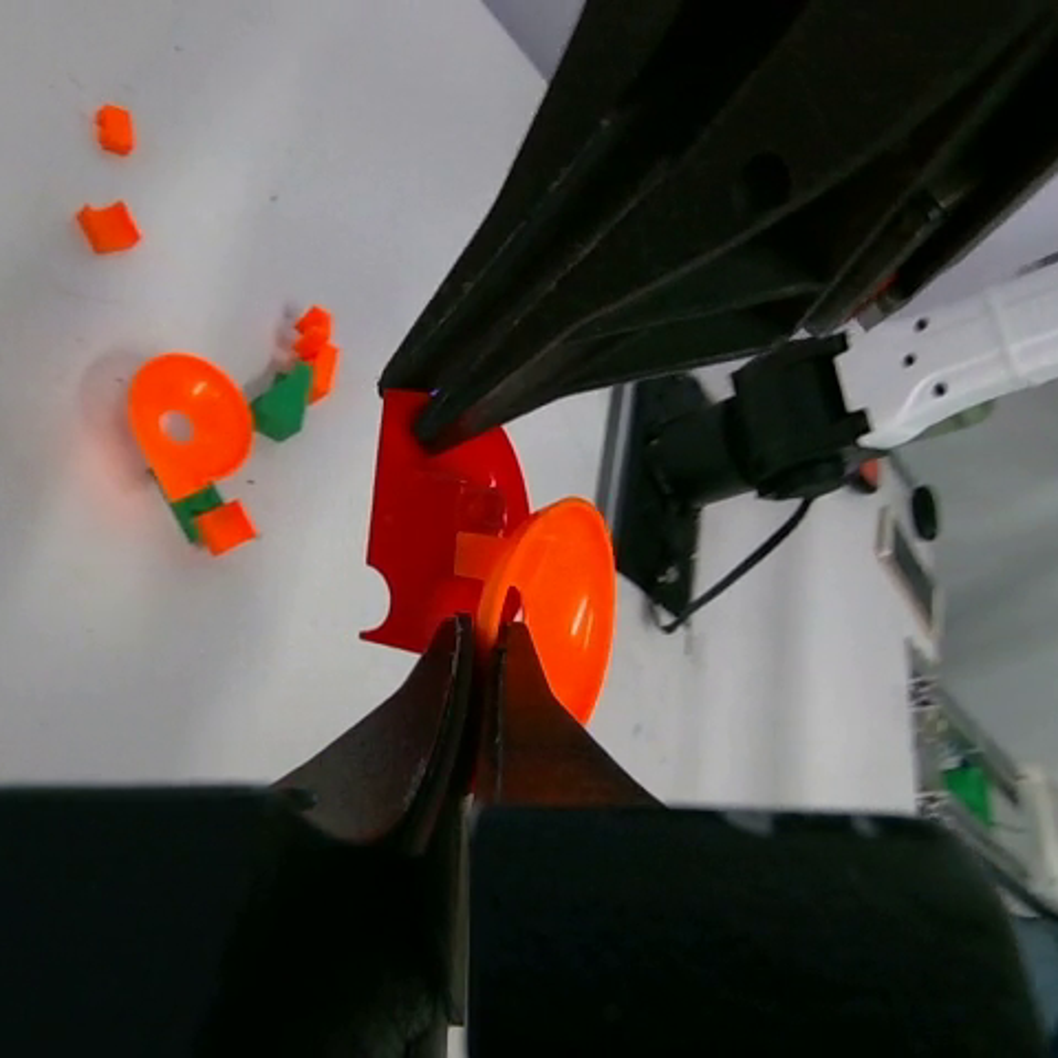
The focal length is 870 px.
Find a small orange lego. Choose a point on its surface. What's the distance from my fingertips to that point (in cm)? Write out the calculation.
Where the fingertips would meet: at (487, 637), depth ≈ 14.9 cm
Small orange lego: at (115, 122), depth ≈ 33.3 cm
Forward = object depth - fingertip depth = 33.3 - 14.9 = 18.4 cm
Right of the fingertips ≈ -15.2 cm
Down from the fingertips ≈ -17.8 cm
Total distance = sqrt(forward^2 + right^2 + down^2) = sqrt(18.4^2 + (-15.2)^2 + (-17.8)^2) = 29.8 cm
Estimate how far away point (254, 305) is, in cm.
37.1
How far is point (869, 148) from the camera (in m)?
0.103
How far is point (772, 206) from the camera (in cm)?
11.5
